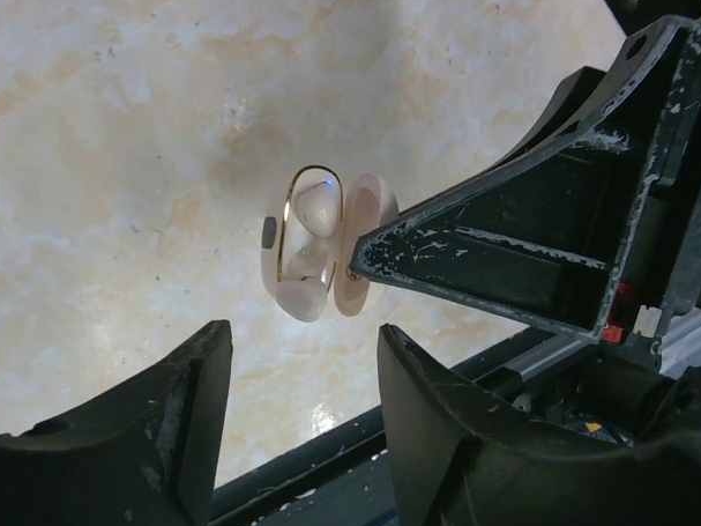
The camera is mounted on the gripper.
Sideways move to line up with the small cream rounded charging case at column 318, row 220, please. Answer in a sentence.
The arm's lateral step to align the jaws with the small cream rounded charging case at column 318, row 220 is 0.006 m right.
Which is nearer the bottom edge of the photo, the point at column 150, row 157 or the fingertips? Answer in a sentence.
The fingertips are closer to the bottom edge than the point at column 150, row 157.
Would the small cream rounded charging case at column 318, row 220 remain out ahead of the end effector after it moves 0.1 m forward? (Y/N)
N
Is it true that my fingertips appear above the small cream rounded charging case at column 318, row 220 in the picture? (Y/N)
N.
